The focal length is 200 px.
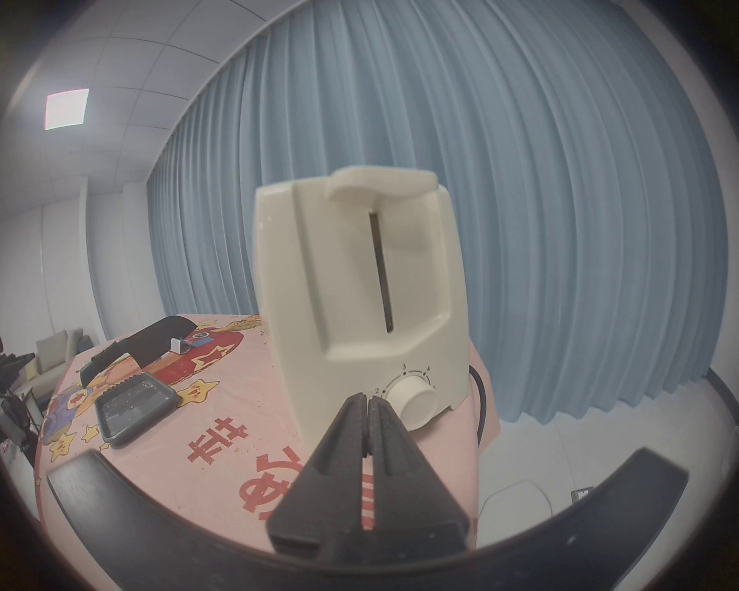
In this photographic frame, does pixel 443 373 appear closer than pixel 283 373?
No

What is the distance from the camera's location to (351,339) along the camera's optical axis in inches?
3.75

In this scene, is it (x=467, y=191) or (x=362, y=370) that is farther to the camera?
(x=467, y=191)

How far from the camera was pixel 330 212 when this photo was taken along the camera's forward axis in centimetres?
8.3

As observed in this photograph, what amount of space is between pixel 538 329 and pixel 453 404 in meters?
0.824

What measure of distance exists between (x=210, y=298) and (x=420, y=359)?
2042 mm

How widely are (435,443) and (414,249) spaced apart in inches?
4.85

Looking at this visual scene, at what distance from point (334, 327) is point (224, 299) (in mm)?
1819

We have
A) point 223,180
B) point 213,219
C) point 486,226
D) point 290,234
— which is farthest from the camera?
point 213,219

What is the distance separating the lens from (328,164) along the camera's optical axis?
2.585ft

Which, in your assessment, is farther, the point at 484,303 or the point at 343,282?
the point at 484,303

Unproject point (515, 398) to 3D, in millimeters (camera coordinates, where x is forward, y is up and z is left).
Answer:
(752, -490, -697)

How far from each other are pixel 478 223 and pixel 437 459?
0.748 m

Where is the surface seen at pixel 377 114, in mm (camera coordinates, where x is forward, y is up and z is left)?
(673, 776, -38)

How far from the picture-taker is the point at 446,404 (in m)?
0.126

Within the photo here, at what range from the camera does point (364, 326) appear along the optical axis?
0.097 metres

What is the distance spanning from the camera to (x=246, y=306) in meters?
1.272

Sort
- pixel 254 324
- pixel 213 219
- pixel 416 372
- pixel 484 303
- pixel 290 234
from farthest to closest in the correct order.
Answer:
pixel 213 219, pixel 484 303, pixel 254 324, pixel 416 372, pixel 290 234

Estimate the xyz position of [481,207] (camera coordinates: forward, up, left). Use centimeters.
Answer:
(63.2, 31.8, -40.9)

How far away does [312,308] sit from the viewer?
8.6cm

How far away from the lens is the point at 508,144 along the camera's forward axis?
20.63 inches

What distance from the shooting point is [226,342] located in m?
0.335

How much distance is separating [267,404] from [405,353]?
15.2cm
